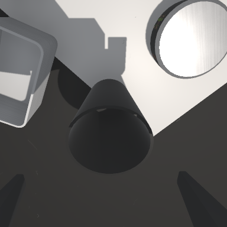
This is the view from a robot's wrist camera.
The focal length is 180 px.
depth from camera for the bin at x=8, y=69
24.2 cm
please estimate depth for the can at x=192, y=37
20.0 cm
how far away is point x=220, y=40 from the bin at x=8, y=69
26.6 cm
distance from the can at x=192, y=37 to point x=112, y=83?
10.2 cm
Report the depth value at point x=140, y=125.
20.5 cm
